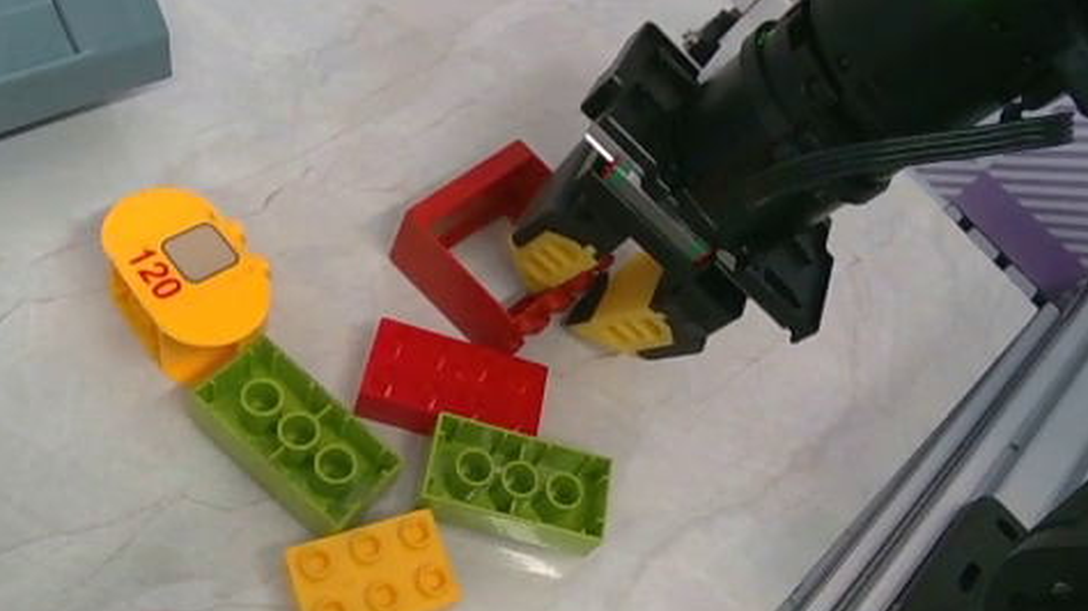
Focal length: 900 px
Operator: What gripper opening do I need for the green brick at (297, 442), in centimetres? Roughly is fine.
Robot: It measures about 3 centimetres.
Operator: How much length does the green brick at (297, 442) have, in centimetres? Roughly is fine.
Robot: Around 6 centimetres long.
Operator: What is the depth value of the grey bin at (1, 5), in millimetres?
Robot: The depth is 277 millimetres.
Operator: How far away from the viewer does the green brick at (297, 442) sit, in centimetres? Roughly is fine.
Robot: Estimated at 29 centimetres.
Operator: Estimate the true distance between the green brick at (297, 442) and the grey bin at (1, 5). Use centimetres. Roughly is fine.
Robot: Around 16 centimetres.
